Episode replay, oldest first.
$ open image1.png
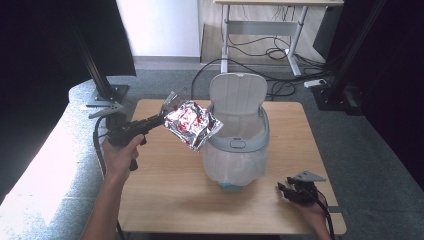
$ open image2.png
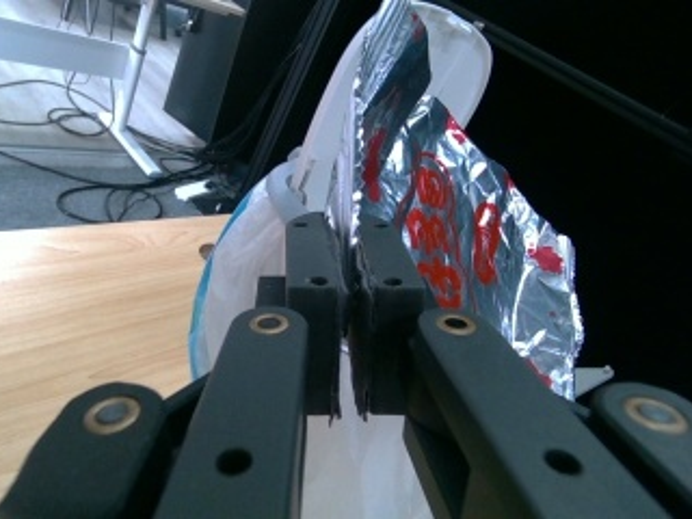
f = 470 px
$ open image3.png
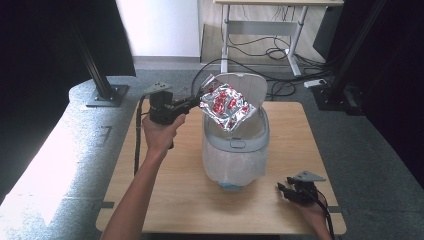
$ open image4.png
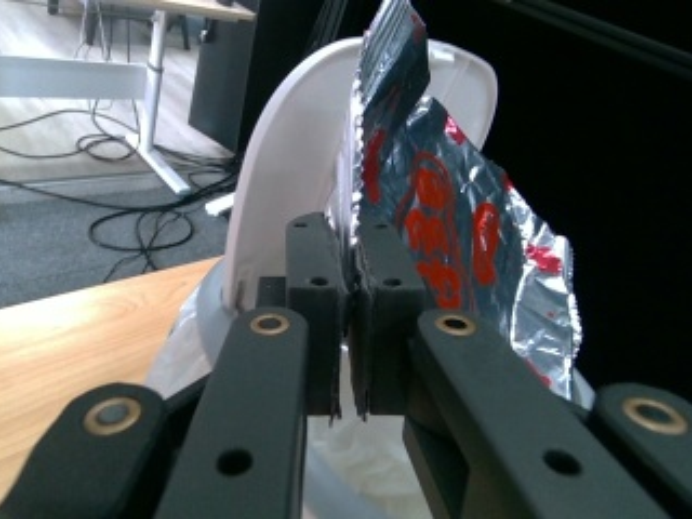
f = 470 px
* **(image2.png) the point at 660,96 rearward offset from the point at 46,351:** 68.0 centimetres
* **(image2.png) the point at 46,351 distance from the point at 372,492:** 31.3 centimetres
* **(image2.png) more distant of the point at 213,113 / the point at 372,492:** The point at 213,113
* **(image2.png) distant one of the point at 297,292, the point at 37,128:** The point at 37,128
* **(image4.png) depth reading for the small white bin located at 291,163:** 17.3 centimetres
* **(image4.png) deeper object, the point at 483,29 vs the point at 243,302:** The point at 483,29
